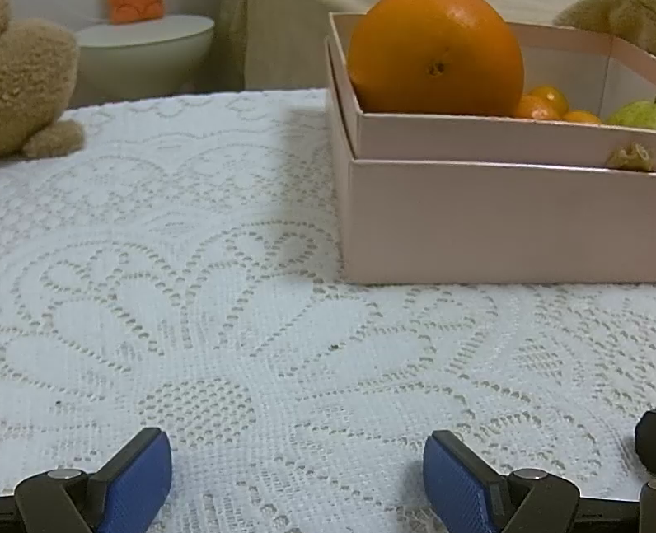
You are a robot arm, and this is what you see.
Please tell me the depth of the green guava seen at 653,115 as seen from the camera. Reply in plain English.
About 9.4 inches.
The round side table seen at 144,56: less than 40 inches from camera?
no
If I drew a straight line from point 400,171 to the pink box seen at 556,217, how long would it be? Reply in plain English.
About 2.6 inches, straight-line.
